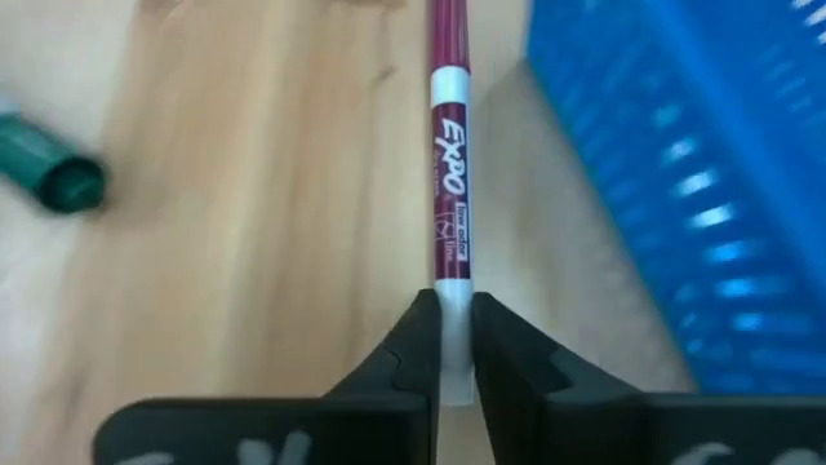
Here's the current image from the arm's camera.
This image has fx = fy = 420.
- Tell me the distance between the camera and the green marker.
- 0.099 metres
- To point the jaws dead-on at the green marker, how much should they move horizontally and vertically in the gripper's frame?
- left by 0.095 metres and up by 0.034 metres
